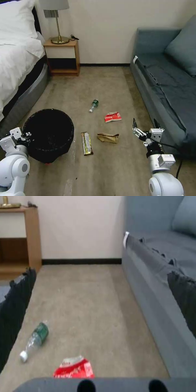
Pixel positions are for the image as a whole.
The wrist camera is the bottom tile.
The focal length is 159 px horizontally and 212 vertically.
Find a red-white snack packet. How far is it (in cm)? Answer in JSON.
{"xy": [74, 368], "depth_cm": 59.8}
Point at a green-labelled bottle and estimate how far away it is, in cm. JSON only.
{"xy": [35, 340], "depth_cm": 71.3}
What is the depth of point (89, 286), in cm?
125.0
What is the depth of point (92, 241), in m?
1.586
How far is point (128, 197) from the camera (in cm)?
136.0
